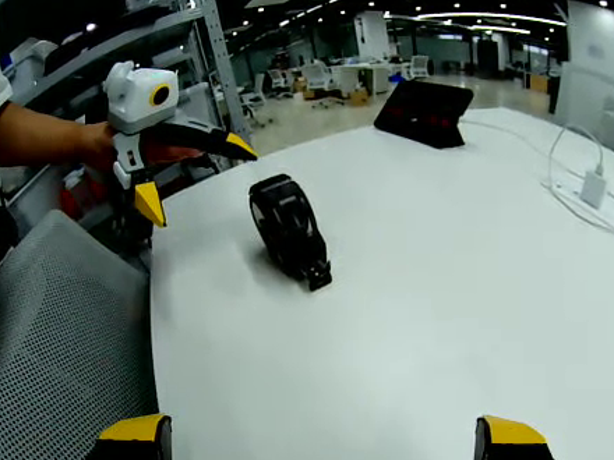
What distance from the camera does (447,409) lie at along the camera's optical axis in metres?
0.15

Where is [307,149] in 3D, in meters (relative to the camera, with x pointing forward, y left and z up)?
(0.586, 0.000, 0.163)

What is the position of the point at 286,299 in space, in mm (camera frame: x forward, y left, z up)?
(255, 18, -61)

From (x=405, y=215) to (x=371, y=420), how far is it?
0.23 meters

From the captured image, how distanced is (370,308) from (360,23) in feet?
19.81

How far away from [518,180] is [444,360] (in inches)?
13.04

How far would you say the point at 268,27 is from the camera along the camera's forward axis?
4.95 m

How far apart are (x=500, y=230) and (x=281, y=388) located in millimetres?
272

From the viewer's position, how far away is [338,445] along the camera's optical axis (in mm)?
144

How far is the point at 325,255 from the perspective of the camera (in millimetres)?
271

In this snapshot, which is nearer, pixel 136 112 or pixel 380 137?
pixel 136 112

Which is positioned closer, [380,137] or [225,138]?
[225,138]

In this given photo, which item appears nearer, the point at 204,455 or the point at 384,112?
the point at 204,455

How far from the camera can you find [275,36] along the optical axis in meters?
5.07

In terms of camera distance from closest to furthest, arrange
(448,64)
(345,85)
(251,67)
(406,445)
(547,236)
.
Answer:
1. (406,445)
2. (547,236)
3. (345,85)
4. (448,64)
5. (251,67)

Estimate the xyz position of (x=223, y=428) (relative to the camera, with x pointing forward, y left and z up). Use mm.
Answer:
(164, 60, -134)

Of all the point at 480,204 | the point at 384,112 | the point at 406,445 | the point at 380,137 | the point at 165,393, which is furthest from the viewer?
the point at 384,112

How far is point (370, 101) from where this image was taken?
4015 mm

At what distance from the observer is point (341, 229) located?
32.5 cm

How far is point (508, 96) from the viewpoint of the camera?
10.586 ft

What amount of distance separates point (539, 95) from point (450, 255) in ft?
18.05

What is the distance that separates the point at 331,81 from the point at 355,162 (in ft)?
14.86

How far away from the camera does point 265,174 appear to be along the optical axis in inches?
20.95
